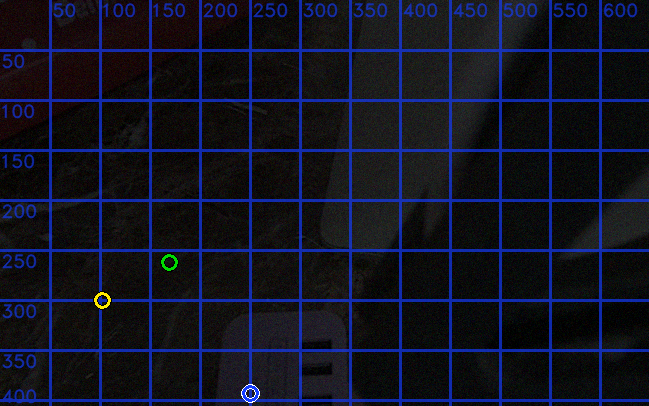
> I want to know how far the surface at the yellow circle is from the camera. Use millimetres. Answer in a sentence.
The distance from the camera to the surface at the yellow circle is 267 millimetres.
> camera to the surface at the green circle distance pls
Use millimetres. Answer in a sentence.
In camera coordinates, the surface at the green circle has a depth of 277 millimetres.
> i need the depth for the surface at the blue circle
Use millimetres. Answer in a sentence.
In camera coordinates, the surface at the blue circle has a depth of 205 millimetres.
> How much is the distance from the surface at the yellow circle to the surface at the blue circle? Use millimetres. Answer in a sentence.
Measured in 3D, the distance from the surface at the yellow circle to the surface at the blue circle is 99 millimetres.
